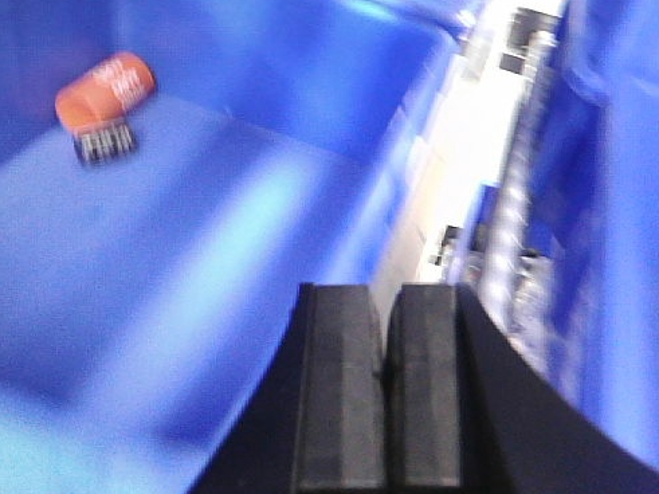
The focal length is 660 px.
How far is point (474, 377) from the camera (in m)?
0.090
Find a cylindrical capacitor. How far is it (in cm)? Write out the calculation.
Pixel: (106, 90)
Edge pixels: (89, 72), (120, 117)
Apparent size = sqrt((120 - 89)^2 + (117 - 72)^2) = 55 px
True size: about 4.5 cm
Depth = focal length * true size / apparent size = 660 * 4.5 / 55 = 54.0 cm
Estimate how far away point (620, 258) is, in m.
0.346
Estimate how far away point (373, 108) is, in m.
0.588
